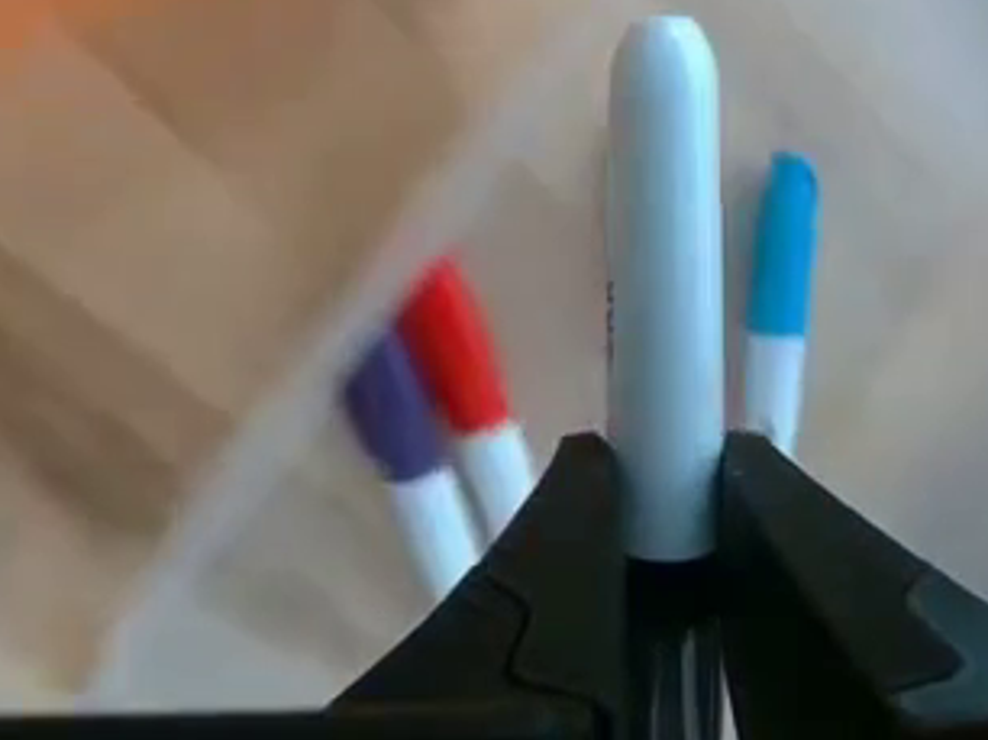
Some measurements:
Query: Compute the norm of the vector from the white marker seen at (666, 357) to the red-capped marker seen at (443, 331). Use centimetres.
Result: 10.6
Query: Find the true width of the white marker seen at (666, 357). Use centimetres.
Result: 1.1
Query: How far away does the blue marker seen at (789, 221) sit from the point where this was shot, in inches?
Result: 8.8
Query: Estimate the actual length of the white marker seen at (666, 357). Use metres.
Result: 0.051
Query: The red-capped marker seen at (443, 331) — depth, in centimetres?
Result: 20.0
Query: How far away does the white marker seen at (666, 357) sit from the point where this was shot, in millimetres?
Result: 100
